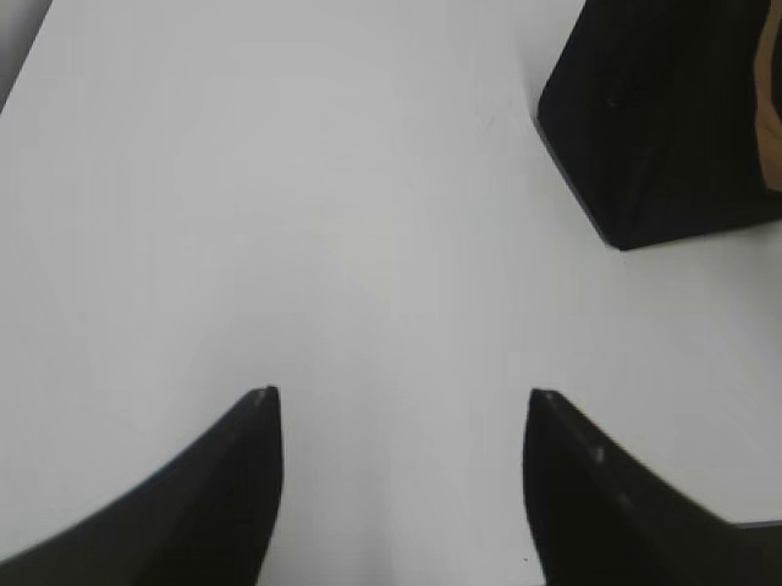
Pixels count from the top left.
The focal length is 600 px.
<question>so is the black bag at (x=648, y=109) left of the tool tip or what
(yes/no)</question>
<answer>No</answer>
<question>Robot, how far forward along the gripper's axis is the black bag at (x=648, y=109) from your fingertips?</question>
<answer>Around 29.2 centimetres</answer>
